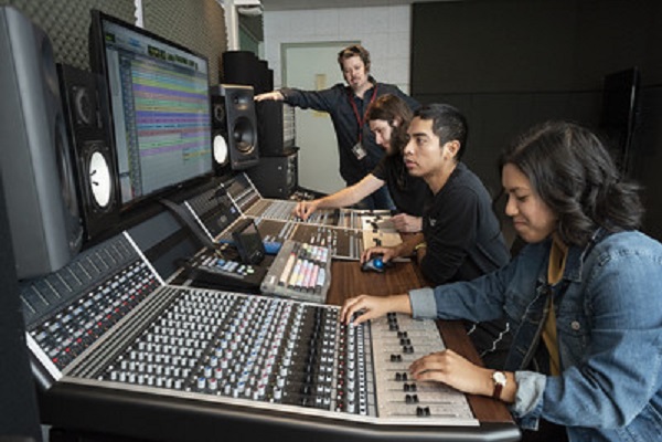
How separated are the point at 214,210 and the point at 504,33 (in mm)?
4159

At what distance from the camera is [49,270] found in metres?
0.65

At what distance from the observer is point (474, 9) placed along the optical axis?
15.3 feet

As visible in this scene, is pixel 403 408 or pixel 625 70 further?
pixel 625 70

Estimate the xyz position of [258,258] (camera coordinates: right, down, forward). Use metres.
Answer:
(-0.20, 0.10, 1.31)

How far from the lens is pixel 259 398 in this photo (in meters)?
0.71

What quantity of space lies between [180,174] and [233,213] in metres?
0.39

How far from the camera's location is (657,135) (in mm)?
3961

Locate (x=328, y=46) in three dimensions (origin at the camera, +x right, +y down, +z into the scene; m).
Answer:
(-0.03, -1.87, 5.04)

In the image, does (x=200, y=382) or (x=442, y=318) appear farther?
(x=442, y=318)

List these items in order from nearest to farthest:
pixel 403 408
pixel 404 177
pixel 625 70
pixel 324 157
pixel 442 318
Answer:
pixel 403 408, pixel 442 318, pixel 404 177, pixel 625 70, pixel 324 157

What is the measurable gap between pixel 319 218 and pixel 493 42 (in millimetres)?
3672

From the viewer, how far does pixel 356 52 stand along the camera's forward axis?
2.75 meters

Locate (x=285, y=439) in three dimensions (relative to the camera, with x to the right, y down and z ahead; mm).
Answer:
(-66, 312, 672)

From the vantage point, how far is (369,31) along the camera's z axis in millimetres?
4910

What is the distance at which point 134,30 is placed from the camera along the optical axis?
1103 millimetres

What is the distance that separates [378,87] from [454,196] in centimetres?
166

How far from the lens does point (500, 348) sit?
1416mm

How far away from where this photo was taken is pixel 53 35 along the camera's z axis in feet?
3.91

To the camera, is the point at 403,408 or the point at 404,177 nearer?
the point at 403,408

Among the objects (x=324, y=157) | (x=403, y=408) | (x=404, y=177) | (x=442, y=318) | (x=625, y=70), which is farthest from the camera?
(x=324, y=157)

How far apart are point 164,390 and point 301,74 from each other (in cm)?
482

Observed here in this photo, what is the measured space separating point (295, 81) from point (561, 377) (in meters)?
4.79
